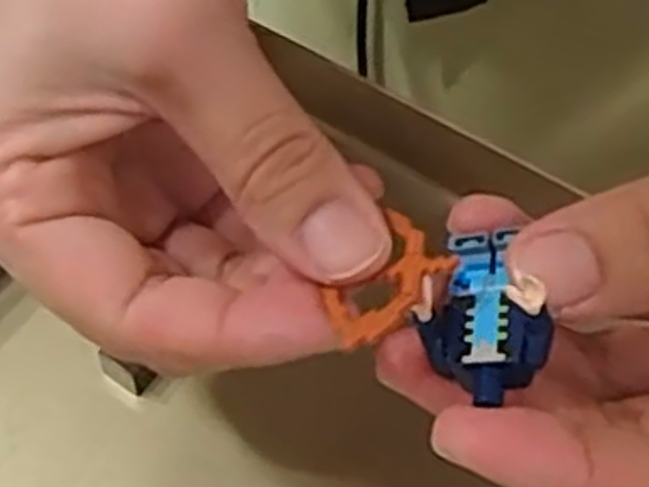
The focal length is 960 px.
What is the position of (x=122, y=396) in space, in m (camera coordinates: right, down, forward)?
(-0.054, 0.040, 0.255)

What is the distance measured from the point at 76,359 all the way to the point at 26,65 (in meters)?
0.115

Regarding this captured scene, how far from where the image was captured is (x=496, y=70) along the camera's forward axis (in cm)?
44.0

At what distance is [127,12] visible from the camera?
0.159m

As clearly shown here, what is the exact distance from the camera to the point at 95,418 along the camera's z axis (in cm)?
25.2

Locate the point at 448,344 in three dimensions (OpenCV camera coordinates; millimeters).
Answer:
(20, 16, 169)

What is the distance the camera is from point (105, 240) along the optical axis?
168 millimetres

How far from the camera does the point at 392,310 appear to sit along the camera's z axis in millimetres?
159

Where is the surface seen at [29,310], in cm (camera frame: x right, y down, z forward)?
(-8.4, 1.9, 26.7)

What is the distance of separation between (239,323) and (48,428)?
0.353 feet

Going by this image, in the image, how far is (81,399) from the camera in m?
0.254

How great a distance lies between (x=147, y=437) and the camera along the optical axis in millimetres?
249

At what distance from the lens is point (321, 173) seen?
167 mm

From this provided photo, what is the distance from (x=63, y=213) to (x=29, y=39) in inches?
1.26

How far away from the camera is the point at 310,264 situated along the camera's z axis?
0.548ft
